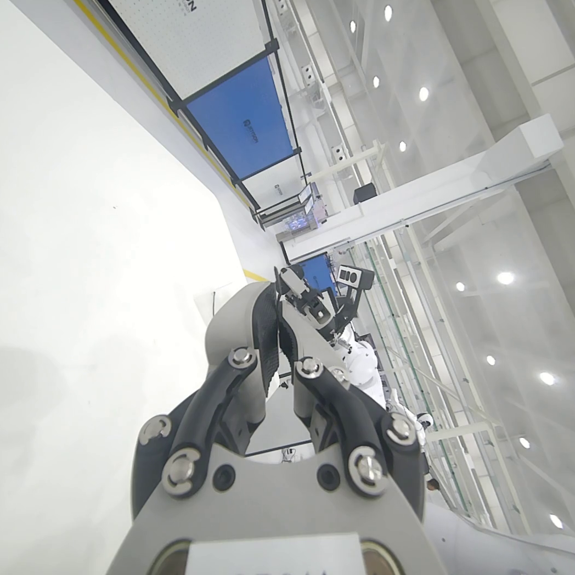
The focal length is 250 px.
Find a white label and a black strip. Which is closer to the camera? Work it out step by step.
White label: at (317, 553), depth ≈ 4.9 cm
Black strip: at (296, 151), depth ≈ 271.9 cm
Comparison: 4.9 < 271.9
Answer: white label
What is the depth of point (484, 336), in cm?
368.9
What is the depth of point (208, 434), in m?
0.072
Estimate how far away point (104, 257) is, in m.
0.279
